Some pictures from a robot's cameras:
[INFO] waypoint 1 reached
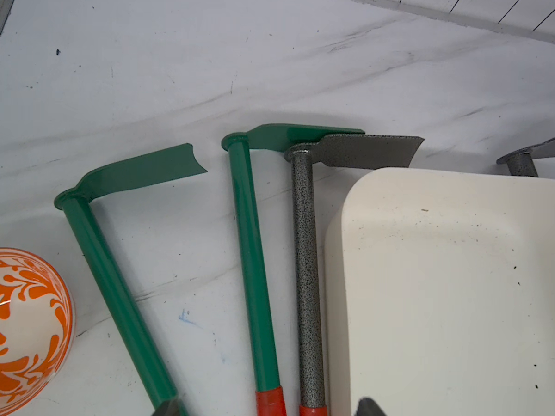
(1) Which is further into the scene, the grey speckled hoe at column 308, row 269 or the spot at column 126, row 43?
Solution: spot at column 126, row 43
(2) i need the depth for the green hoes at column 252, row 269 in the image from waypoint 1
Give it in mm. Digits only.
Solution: 280
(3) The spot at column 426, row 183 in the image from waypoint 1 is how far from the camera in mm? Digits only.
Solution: 301
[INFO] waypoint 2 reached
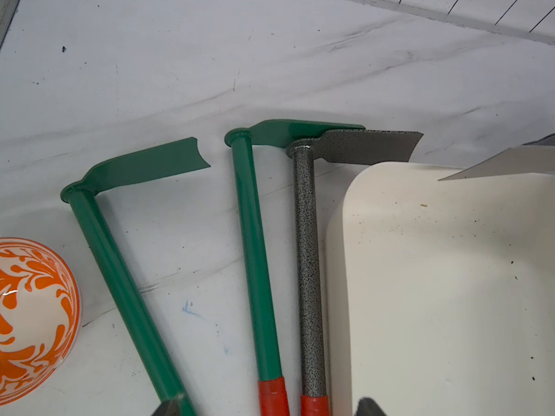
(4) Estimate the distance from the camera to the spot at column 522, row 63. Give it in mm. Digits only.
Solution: 479
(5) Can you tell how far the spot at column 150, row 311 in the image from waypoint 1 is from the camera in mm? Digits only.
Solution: 274
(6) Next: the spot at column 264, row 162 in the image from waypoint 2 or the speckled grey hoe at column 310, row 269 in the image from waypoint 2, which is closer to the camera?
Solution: speckled grey hoe at column 310, row 269 in the image from waypoint 2
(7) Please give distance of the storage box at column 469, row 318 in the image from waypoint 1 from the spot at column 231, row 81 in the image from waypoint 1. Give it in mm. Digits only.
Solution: 354
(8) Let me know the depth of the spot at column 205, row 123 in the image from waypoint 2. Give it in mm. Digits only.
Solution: 353
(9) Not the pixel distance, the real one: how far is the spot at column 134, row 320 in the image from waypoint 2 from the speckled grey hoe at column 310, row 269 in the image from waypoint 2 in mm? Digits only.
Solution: 165
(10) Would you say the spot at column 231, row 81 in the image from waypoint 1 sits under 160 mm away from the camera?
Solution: No
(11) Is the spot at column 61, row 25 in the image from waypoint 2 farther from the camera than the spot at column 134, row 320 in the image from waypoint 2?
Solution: Yes
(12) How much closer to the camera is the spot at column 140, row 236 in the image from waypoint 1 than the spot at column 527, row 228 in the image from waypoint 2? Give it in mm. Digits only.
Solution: 75
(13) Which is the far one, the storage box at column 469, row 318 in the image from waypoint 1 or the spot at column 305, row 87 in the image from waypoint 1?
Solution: spot at column 305, row 87 in the image from waypoint 1
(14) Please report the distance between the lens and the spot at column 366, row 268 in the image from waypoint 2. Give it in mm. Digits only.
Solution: 330
